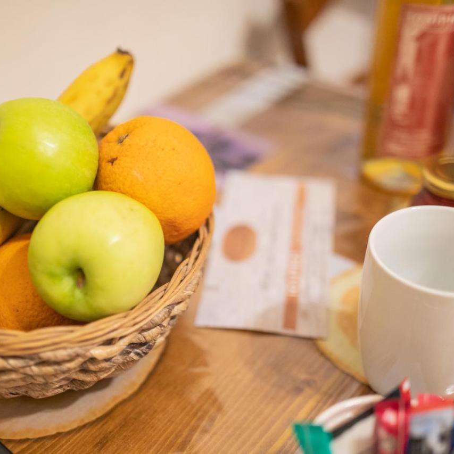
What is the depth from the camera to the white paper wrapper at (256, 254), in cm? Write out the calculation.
Edges: (277, 175), (260, 332)
Real size parallel to the image plane ≈ 17.7 cm
Size in pixels = sqrt((277 - 260)^2 + (332 - 175)^2) = 158 px
Focal length ≈ 540 px
Depth = focal length * real size / size in pixels = 540 * 17.7 / 158 = 60.5 cm
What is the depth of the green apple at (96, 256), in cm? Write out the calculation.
Edges: (27, 256), (164, 256)
Real size parallel to the image plane ≈ 9.7 cm
Size in pixels = 164 - 27 = 137 px
Depth = focal length * real size / size in pixels = 540 * 9.7 / 137 = 38.2 cm
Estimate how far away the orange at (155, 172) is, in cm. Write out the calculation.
Edges: (108, 132), (211, 214)
Real size parallel to the image plane ≈ 10.8 cm
Size in pixels = sqrt((211 - 108)^2 + (214 - 132)^2) = 132 px
Depth = focal length * real size / size in pixels = 540 * 10.8 / 132 = 44.2 cm
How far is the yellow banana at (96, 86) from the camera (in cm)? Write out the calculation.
Edges: (132, 54), (79, 114)
Real size parallel to the image plane ≈ 7.9 cm
Size in pixels = sqrt((132 - 79)^2 + (114 - 54)^2) = 80 px
Depth = focal length * real size / size in pixels = 540 * 7.9 / 80 = 53.3 cm
